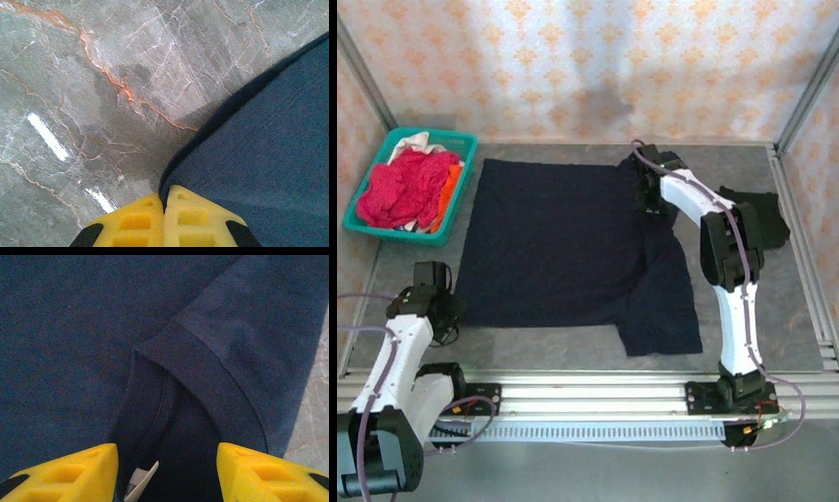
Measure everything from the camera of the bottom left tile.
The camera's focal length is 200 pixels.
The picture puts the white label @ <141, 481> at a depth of 4.2 inches.
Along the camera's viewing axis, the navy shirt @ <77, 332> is 4.6 inches out.
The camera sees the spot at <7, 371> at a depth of 4.7 inches.
